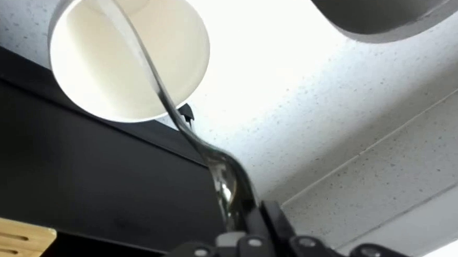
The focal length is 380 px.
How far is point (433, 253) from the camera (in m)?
0.42
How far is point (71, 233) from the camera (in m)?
0.20
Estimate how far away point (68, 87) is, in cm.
21.5
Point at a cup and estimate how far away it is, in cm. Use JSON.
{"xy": [100, 87], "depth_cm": 23.2}
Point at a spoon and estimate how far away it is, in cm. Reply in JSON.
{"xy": [233, 187], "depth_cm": 16.6}
